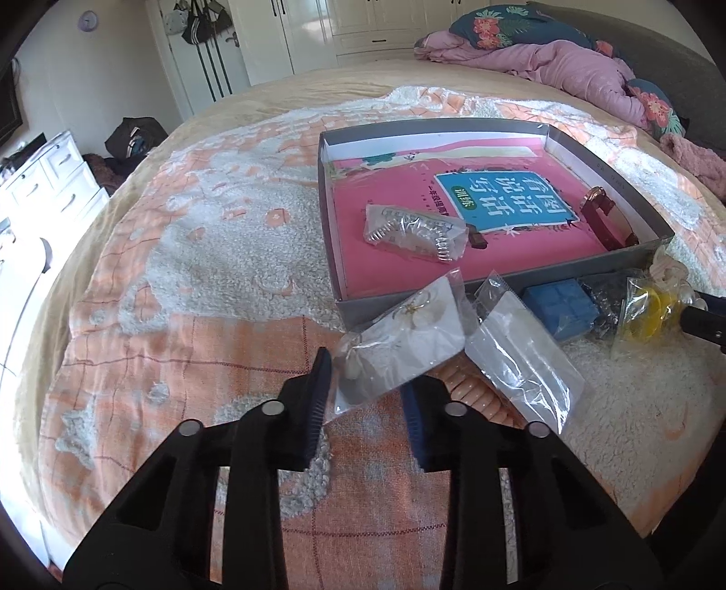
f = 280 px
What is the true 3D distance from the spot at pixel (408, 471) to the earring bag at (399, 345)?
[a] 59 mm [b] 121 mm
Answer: [a]
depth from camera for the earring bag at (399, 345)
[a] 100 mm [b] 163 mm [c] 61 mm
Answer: [a]
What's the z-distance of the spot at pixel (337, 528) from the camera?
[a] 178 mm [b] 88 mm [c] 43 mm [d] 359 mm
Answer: [b]
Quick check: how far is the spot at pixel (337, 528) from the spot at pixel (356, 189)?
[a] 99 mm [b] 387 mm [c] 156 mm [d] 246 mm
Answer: [d]
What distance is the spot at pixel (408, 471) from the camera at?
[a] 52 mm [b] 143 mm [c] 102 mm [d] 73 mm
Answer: [c]
